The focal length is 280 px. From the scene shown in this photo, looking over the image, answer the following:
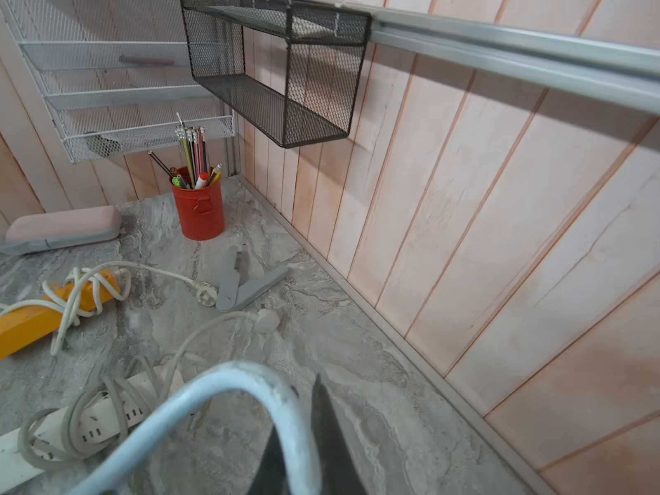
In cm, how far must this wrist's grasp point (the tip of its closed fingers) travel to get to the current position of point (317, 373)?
33.0

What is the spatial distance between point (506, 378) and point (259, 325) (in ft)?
1.12

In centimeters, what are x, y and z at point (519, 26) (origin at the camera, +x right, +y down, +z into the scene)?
(17.0, -18.5, 26.2)

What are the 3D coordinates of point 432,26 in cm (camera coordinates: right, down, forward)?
(10.0, -20.2, 27.8)

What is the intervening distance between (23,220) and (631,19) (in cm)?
82.9

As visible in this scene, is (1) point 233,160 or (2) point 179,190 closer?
(2) point 179,190

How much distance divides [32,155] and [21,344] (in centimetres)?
40.1

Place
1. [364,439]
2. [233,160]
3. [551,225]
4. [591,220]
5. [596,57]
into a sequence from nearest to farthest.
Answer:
[596,57] < [591,220] < [551,225] < [364,439] < [233,160]

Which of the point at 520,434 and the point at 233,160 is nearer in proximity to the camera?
the point at 520,434

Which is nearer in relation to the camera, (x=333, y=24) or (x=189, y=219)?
(x=333, y=24)

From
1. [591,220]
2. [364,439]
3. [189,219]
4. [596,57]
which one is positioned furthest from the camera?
[189,219]

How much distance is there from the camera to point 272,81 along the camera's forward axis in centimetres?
54.0

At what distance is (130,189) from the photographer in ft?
2.16

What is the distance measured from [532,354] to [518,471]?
0.14 m

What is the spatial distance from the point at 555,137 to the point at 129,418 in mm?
510

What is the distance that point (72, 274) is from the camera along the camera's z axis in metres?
0.39

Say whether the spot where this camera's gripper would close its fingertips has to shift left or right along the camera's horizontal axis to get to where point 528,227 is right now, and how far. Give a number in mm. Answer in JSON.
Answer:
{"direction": "right", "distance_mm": 216}

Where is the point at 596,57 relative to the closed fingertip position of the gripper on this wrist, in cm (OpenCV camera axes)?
(19.5, -17.4, 11.5)

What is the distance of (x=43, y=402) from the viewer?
0.32m

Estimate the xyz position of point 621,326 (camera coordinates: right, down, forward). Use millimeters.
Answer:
(268, 68, 280)

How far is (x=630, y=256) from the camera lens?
0.861ft

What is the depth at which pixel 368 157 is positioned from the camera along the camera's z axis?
43.8cm

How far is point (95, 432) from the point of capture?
27.6 centimetres

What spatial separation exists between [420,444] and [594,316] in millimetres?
232

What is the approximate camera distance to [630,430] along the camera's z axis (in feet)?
0.97

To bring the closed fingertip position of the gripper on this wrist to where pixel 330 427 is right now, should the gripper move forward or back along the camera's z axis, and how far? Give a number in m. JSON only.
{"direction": "back", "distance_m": 0.022}

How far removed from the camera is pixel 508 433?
0.39 meters
